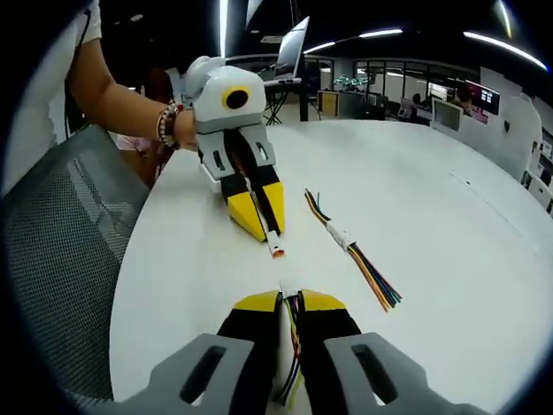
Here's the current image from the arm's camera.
d_depth(the spot at (x=415, y=114), the spot at (x=189, y=240)) - 285.9 centimeters
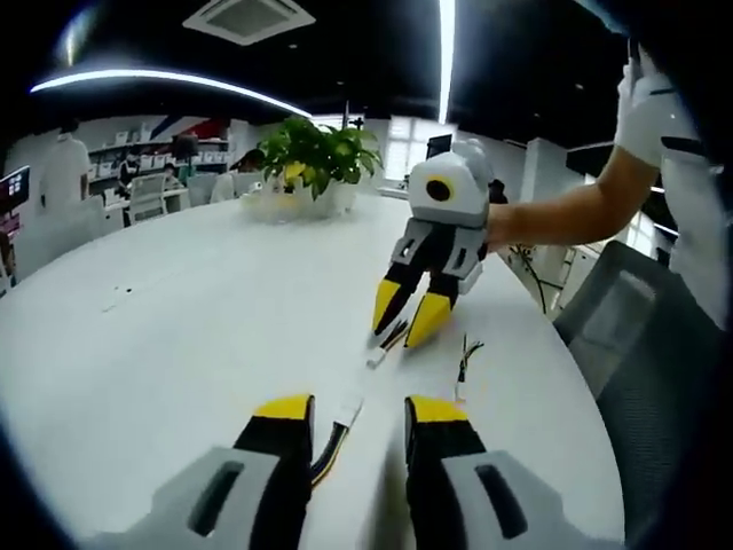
d_depth(the spot at (x=308, y=335), the spot at (x=281, y=363)) - 3.8 centimeters
